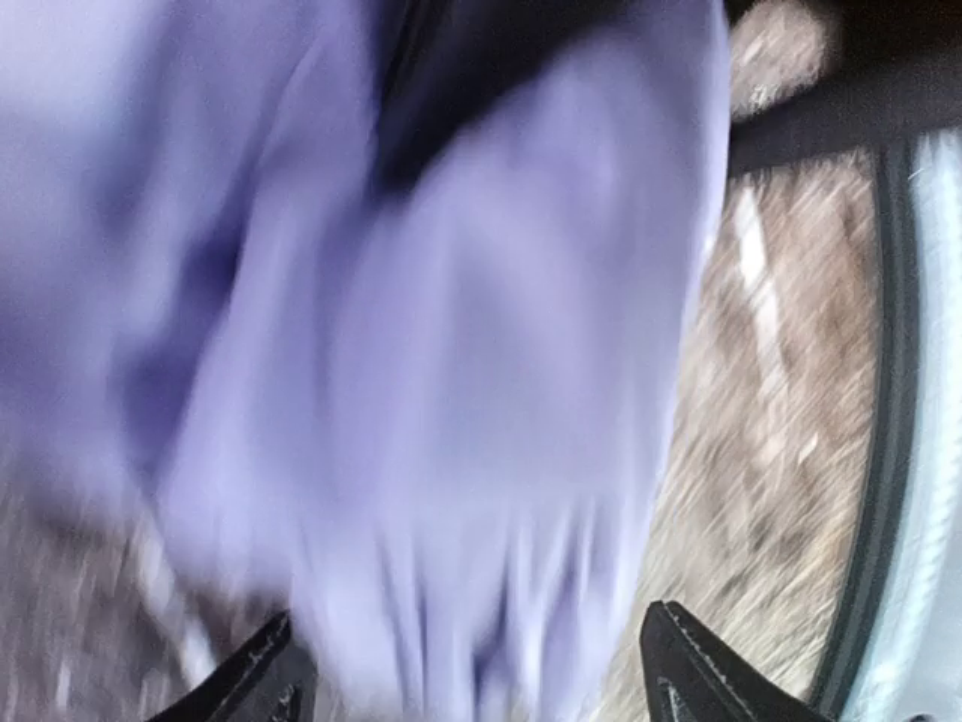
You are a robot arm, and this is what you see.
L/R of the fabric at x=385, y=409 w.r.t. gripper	left
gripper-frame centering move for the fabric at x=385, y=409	2 centimetres to the left / 4 centimetres up
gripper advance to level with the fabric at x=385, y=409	3 centimetres
